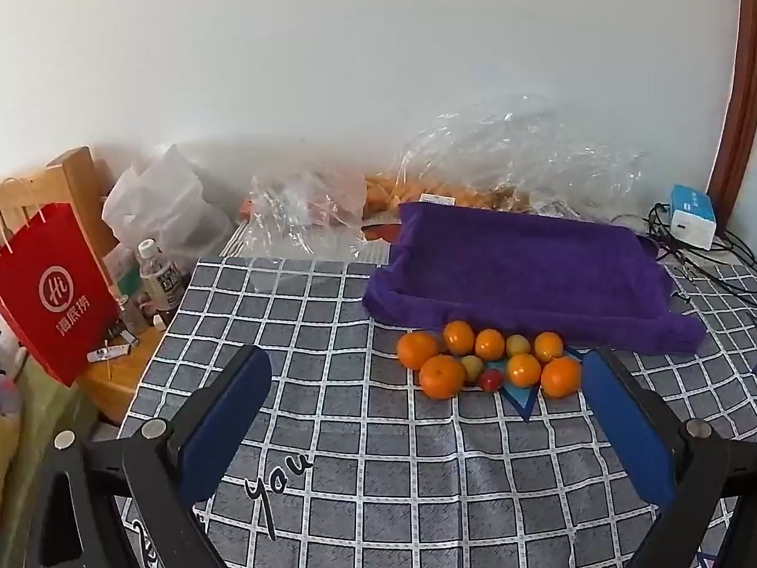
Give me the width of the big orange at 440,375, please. 4.2 cm
